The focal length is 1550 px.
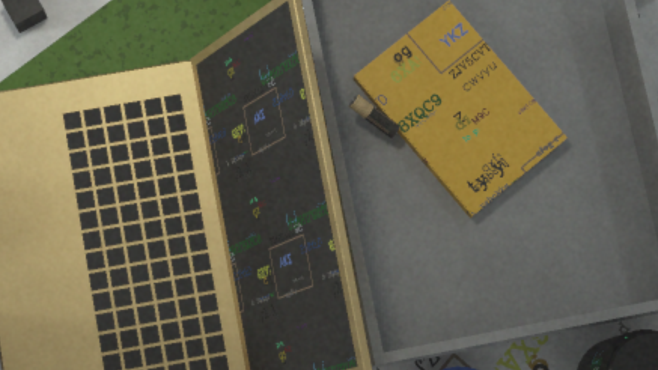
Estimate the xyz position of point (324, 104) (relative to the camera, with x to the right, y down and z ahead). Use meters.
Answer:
(-0.004, -0.072, 1.392)

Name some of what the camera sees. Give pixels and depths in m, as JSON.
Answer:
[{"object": "book", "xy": [459, 109], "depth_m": 1.458}]

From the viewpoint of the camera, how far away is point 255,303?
1384mm

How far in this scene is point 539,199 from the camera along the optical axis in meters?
1.463

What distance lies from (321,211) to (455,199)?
21.8 cm

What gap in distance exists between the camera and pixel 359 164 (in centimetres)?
145.8

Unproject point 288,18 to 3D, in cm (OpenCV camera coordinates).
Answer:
(-3.4, -13.9, 129.6)

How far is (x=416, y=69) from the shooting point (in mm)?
1462

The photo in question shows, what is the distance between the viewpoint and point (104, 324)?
1408 millimetres

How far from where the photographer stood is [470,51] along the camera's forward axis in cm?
146.8

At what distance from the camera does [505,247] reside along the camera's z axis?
145.3cm

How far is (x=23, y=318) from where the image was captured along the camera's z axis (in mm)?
1405
